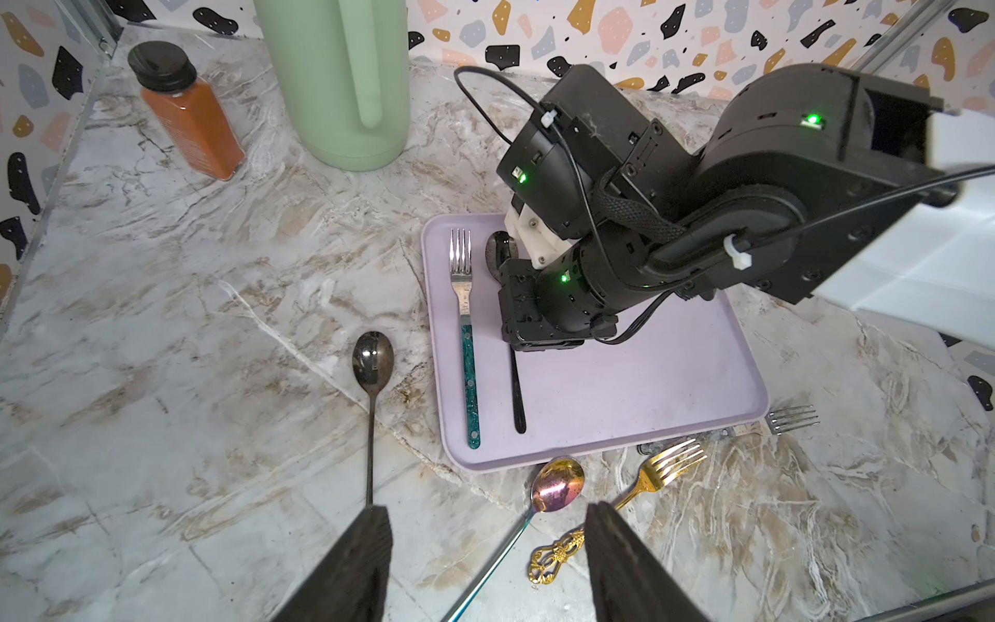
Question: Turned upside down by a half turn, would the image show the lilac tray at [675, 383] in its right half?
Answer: No

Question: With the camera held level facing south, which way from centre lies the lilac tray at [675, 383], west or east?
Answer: West

